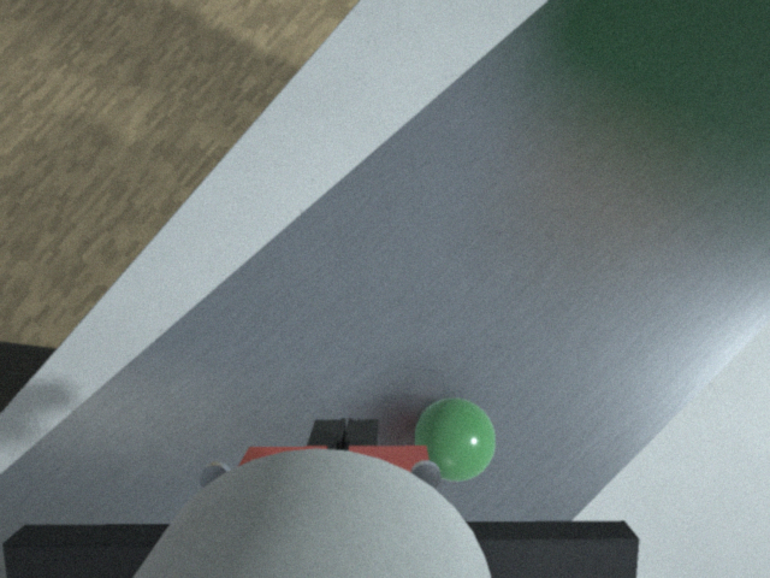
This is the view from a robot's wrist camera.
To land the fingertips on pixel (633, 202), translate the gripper 0.156 m right, 0.072 m up and 0.154 m forward.
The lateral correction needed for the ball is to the right.
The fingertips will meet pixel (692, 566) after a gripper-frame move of 0.164 m right, 0.108 m down and 0.087 m forward.
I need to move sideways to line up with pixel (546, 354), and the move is 0.101 m right.
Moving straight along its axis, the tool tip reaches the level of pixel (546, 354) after 0.128 m.
